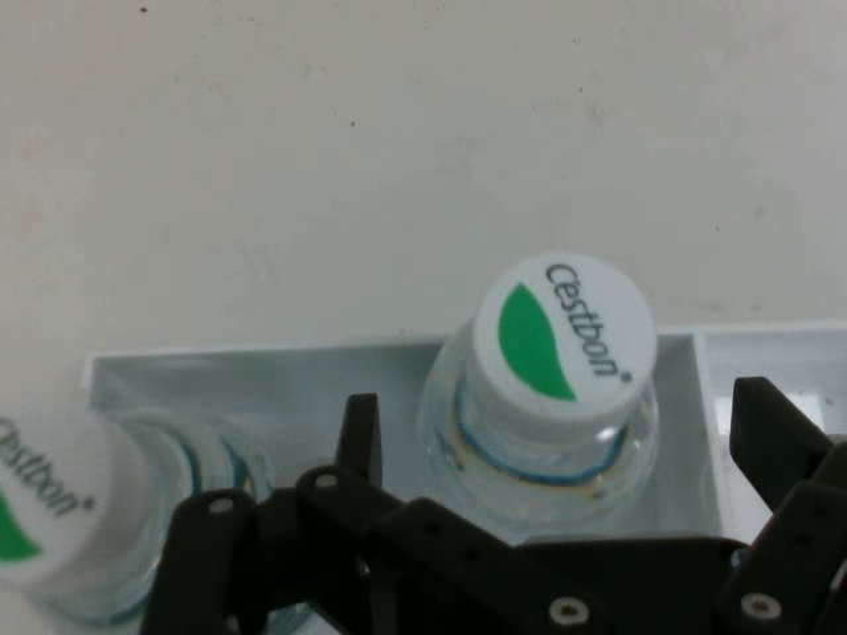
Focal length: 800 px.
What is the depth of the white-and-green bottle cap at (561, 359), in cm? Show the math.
Real size ~ 3.4 cm
Edge pixels: (561, 253), (561, 441)
Size in pixels = 441 - 253 = 188 px
Depth = focal length * real size / size in pixels = 800 * 3.4 / 188 = 14.5 cm
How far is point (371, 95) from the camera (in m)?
0.398
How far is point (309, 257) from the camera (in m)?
0.366
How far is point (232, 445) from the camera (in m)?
0.194
